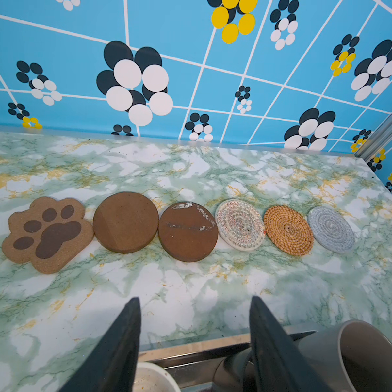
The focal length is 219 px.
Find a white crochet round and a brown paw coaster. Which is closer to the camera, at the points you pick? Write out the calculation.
White crochet round: at (239, 225), depth ≈ 43.0 cm
Brown paw coaster: at (47, 233), depth ≈ 33.9 cm
Compare the depths: 33.9 < 43.0
Answer: brown paw coaster
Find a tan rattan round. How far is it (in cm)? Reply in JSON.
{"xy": [288, 229], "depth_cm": 45.0}
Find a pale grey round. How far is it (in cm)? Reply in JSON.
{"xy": [331, 229], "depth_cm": 47.4}
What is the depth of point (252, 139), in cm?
63.4
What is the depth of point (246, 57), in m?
0.473
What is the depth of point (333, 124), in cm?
64.5
